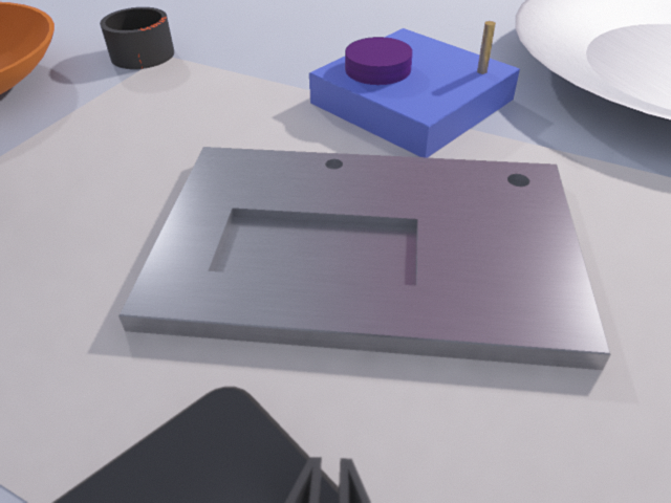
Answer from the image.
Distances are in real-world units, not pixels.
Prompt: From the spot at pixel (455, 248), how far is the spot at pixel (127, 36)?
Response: 10 inches

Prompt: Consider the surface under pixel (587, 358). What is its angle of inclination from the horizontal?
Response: 90°

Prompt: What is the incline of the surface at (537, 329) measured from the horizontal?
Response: 0°

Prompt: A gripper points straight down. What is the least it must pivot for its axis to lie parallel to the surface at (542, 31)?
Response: 66°

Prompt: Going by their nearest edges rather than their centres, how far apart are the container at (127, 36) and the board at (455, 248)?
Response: 5 inches

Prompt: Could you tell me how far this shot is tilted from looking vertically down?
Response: 46°

